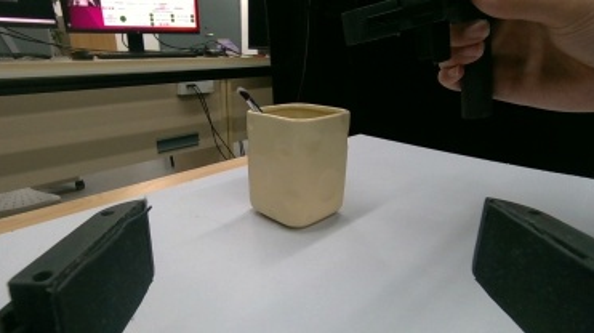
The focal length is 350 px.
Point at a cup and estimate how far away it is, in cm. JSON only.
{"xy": [298, 164], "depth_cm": 31.2}
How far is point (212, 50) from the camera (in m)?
1.779
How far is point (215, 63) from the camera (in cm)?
136.5
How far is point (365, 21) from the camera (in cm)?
25.8
